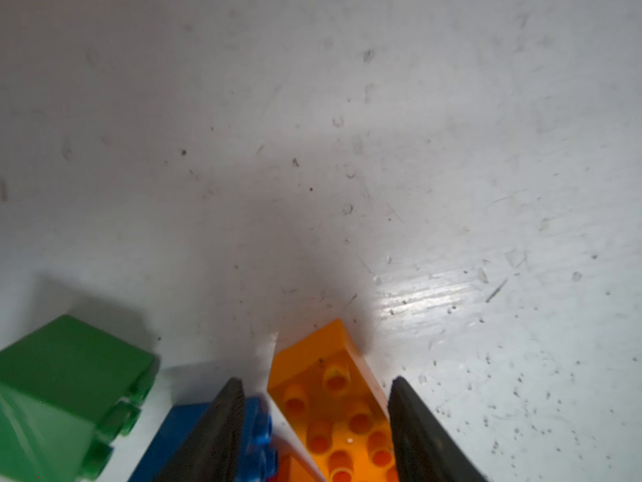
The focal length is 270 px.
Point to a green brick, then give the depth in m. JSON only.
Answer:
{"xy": [48, 401], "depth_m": 0.080}

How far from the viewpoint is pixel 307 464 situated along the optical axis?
124 millimetres

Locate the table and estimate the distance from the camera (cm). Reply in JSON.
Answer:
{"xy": [348, 125], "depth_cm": 9.3}

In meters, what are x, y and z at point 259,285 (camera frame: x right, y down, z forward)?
(-0.024, 0.016, 0.106)

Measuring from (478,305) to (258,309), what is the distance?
0.288 feet

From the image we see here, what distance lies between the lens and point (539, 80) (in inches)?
3.61

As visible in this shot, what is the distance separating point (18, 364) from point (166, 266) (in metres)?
0.049

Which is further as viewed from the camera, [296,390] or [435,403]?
[435,403]

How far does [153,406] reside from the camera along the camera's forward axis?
0.117 m

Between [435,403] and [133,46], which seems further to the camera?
[435,403]

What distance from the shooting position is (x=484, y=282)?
0.353ft

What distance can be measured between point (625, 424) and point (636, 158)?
0.109 meters

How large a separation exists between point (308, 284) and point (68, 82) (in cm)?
10.5

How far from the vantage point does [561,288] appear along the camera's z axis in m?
0.109

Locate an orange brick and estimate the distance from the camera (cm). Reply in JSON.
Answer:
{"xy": [332, 401], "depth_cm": 9.4}

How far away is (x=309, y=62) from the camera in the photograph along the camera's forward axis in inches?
3.49

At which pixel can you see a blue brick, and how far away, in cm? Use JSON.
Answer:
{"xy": [259, 421], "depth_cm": 10.9}

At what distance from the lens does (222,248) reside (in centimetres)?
10.2

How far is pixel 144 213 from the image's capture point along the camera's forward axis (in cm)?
9.8

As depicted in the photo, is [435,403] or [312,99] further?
[435,403]

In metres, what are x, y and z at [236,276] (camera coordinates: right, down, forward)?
(-0.033, 0.013, 0.105)
